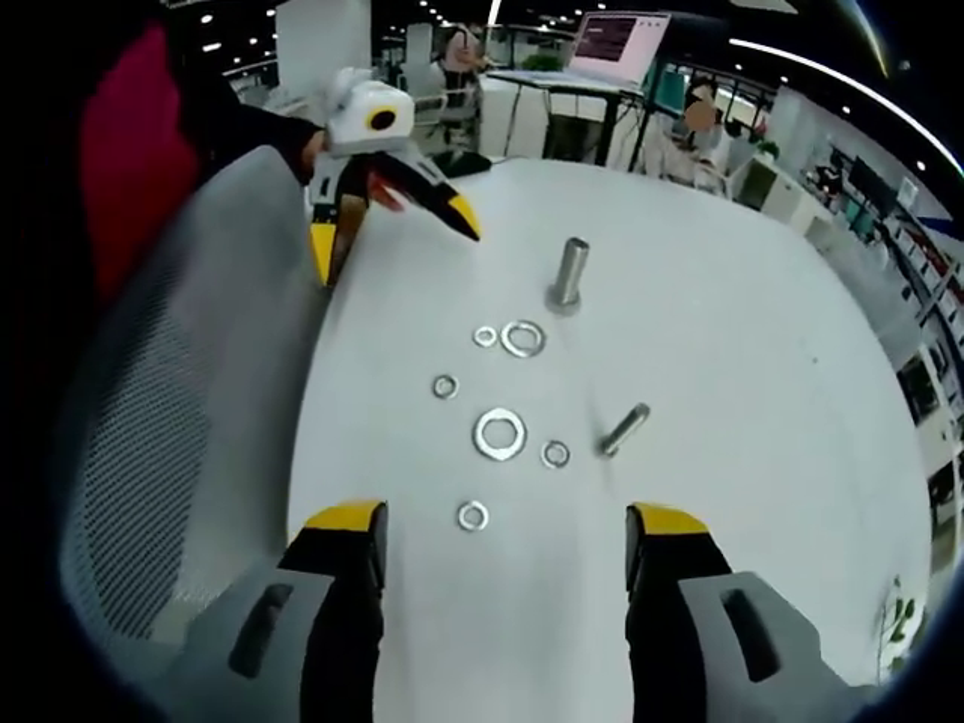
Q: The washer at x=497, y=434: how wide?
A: 3.4 centimetres.
